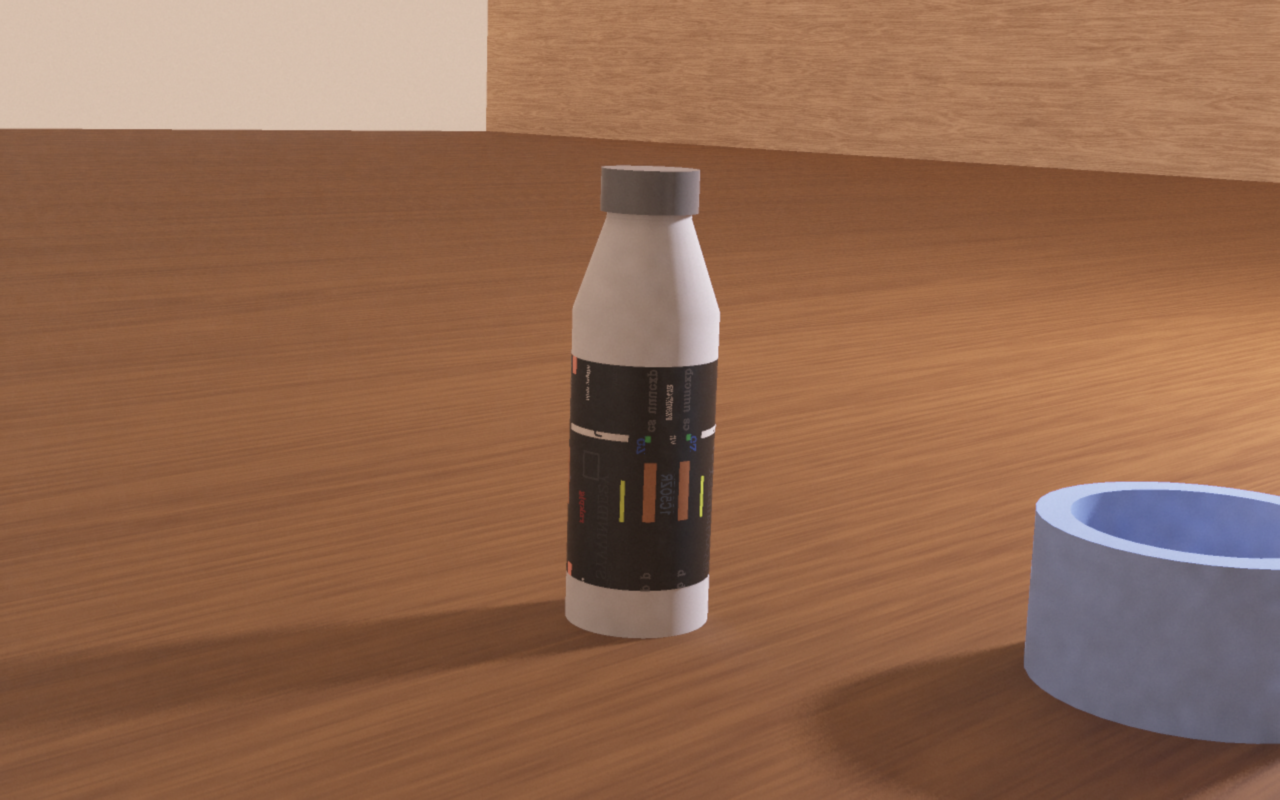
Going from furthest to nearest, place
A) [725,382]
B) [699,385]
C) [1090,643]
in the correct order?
[725,382] → [699,385] → [1090,643]

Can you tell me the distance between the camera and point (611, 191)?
0.489m

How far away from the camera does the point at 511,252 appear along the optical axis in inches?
64.15

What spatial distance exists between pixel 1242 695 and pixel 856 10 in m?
4.208

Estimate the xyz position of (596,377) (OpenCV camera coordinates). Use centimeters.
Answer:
(-1.3, -0.7, 49.2)

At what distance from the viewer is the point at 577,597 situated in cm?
50.9

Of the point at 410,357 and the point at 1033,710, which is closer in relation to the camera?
the point at 1033,710

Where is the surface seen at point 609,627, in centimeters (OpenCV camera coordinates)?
(-0.9, 7.0, 50.3)

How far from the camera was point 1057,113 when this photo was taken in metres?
4.059

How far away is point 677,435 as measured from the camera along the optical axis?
0.492 metres

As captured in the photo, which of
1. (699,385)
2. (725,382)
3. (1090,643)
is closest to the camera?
(1090,643)

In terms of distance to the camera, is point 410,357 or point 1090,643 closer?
point 1090,643

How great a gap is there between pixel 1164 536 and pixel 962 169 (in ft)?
11.221

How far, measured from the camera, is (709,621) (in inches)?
20.46

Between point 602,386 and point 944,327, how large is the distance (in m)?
0.748

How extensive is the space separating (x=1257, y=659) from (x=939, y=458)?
0.338 meters

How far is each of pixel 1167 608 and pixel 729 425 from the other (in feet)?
1.326

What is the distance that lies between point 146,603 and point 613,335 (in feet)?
0.570

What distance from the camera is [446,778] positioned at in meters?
0.397

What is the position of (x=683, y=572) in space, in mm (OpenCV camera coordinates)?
(13, 53, 503)

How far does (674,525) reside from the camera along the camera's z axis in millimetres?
498

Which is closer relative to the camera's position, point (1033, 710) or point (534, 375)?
point (1033, 710)

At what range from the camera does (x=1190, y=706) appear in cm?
43.5
